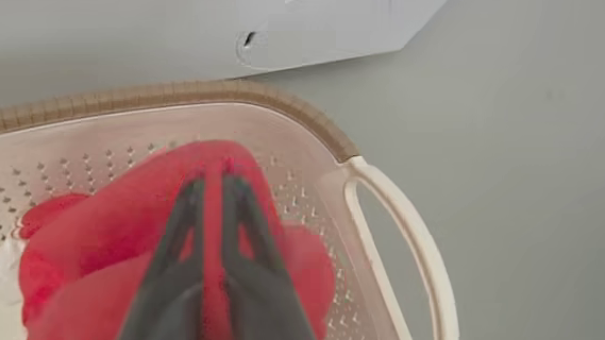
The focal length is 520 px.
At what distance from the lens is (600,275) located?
0.48 meters

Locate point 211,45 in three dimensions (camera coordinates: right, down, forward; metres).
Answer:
(-0.063, -0.084, 0.351)

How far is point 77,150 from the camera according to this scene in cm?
27.9

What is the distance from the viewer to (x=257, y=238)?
8.9 cm

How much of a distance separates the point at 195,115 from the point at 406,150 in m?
0.24

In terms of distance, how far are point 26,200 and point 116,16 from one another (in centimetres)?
12.5

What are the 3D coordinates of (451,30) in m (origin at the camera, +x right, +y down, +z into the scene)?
(0.145, -0.138, 0.543)

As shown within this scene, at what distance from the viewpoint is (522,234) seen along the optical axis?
0.48 meters

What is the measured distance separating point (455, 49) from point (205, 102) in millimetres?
334

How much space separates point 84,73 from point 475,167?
34.0 cm

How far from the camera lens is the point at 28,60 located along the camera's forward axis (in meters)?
0.30

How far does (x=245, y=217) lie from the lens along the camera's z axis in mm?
93

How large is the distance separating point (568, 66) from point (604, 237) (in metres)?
0.18

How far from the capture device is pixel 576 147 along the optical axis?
0.53 meters

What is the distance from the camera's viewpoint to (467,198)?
47.7 cm

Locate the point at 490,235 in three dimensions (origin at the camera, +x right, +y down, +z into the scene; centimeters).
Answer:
(15.6, 5.5, 47.0)

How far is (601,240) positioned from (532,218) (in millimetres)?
67

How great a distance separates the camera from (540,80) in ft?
1.81
